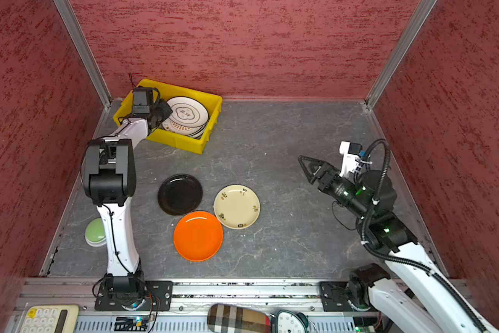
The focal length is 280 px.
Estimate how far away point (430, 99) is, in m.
0.93
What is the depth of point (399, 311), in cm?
56.9
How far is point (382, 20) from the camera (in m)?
1.00
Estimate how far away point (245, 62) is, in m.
1.12
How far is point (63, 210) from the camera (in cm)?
95.7
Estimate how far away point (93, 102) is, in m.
1.19
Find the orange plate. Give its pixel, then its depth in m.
(198, 236), 0.845 m
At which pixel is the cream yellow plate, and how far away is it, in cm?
(237, 206), 91.6 cm
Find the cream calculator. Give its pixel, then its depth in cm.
(46, 330), 68.1 cm
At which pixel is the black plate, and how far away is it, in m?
(179, 194), 0.925 m
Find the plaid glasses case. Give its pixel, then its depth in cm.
(247, 323), 68.6 cm
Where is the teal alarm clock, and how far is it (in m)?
(289, 331), 0.669 m
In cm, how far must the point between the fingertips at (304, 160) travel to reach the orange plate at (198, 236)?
39.7
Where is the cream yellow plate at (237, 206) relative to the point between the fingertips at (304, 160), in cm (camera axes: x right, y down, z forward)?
-17.6, 17.4, 16.1
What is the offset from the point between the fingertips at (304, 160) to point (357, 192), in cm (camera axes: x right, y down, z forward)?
7.3, 5.1, -15.2
